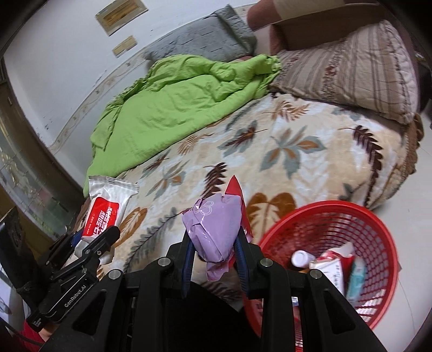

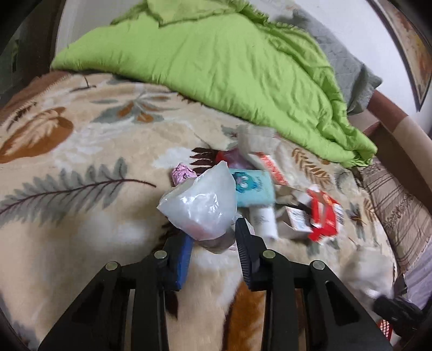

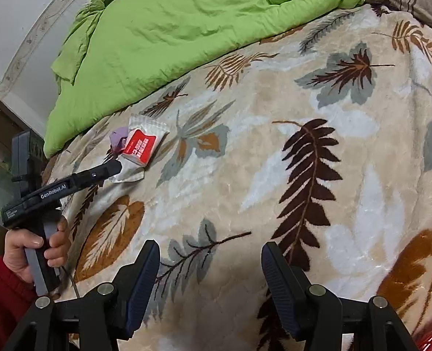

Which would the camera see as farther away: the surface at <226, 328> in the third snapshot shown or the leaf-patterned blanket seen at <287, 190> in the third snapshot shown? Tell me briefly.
The leaf-patterned blanket seen at <287, 190> in the third snapshot shown is further away.
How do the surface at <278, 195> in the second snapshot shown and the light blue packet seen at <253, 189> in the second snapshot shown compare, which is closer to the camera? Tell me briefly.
That would be the light blue packet seen at <253, 189> in the second snapshot shown.
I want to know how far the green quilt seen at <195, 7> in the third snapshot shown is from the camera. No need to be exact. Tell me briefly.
487 mm or so.
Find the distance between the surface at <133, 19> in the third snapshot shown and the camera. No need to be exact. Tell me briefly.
Somewhere near 527 mm.
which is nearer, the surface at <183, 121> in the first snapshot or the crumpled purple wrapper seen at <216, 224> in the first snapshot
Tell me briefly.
That would be the crumpled purple wrapper seen at <216, 224> in the first snapshot.
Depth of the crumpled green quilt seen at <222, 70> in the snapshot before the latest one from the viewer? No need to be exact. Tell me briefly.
The depth is 348 mm.
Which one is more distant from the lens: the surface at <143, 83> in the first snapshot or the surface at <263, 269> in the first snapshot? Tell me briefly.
I'd go with the surface at <143, 83> in the first snapshot.
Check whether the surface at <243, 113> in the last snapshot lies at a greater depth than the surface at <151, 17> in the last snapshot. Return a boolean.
false
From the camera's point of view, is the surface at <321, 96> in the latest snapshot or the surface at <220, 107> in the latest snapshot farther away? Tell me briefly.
That's the surface at <220, 107> in the latest snapshot.
